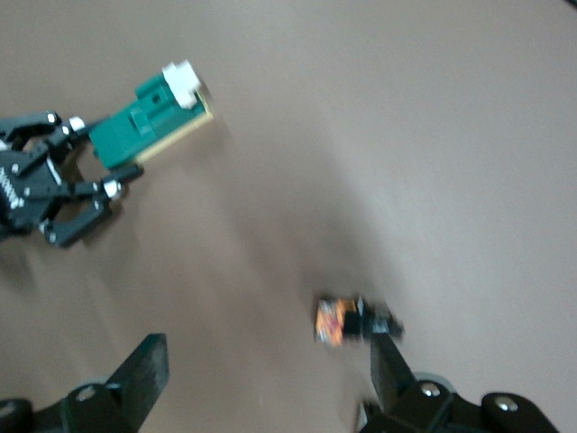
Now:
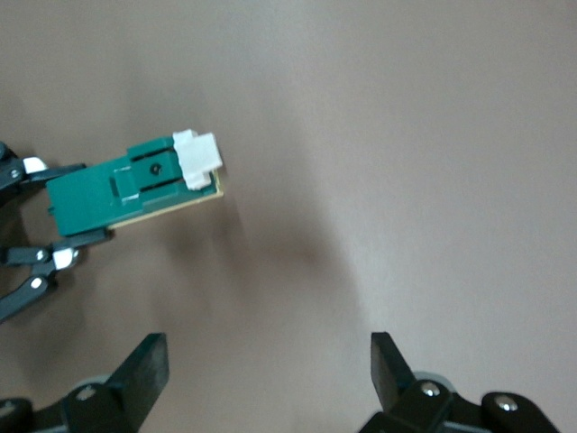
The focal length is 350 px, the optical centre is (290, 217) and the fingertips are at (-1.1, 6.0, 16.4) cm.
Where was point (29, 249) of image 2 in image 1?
[87, 182]
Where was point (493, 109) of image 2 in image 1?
out of view
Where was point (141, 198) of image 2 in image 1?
[151, 122]
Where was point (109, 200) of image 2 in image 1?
[132, 134]
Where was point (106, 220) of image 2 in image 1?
[133, 148]
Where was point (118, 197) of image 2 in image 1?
[137, 130]
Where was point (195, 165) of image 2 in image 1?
[182, 87]
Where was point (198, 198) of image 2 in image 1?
[194, 120]
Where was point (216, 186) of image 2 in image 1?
[204, 106]
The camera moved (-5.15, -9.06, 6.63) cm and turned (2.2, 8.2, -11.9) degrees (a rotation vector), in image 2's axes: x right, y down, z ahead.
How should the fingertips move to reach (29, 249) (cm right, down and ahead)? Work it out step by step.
In image 1: (87, 182)
Lens distortion: small
With the camera's turn undone = (87, 182) rotated by (-2.2, -8.2, 11.9) degrees = (27, 142)
Disparity in y = 142 − 249 = -107 px
Pixels from centre = 142 − 217 = -75 px
Depth = (focal length × move down − pixels from centre × move ahead) ÷ disparity = (350 × (-9.06) − (-75) × 6.63) ÷ (-107) = (-3171 − (-497.25)) ÷ (-107) = -2673.75 ÷ (-107) = 25.0 cm
Right of the camera ≈ -18.9 cm
Down from the camera ≈ 2.3 cm
Offset = (right, down, depth) − fingertips = (-18.9, 2.3, 25.0) − (-1.1, 6.0, 16.4) = (-17.8, -3.7, 8.6) cm
Between the fingers? no
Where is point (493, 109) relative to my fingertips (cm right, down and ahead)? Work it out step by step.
In image 1: out of view, so can't triangulate
Depth ≈ 26.9 cm
Right of the camera ≈ 15.8 cm
Down from the camera ≈ -8.4 cm
Offset = (right, down, depth) − fingertips = (15.8, -8.4, 26.9) − (-1.1, 6.0, 16.4) = (16.9, -14.4, 10.5) cm
Between the fingers? no
